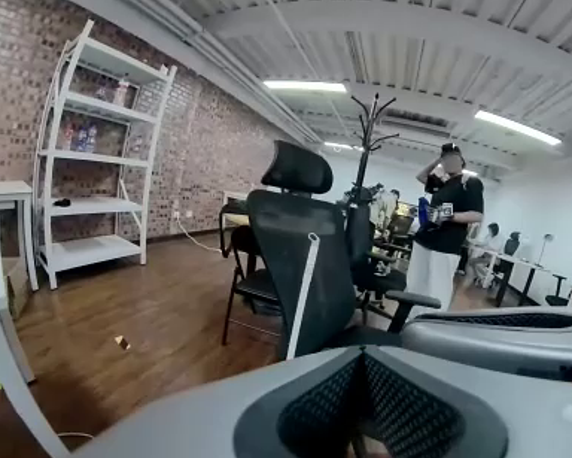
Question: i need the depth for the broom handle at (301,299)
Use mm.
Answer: Approx. 640mm.

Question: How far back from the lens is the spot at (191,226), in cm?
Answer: Approx. 356.2cm.

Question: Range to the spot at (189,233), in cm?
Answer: Approx. 356.6cm.

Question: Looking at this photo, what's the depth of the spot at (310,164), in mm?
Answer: Approx. 873mm.

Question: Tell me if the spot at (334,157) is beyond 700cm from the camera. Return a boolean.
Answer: False

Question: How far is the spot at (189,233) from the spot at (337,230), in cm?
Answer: Approx. 312.5cm.

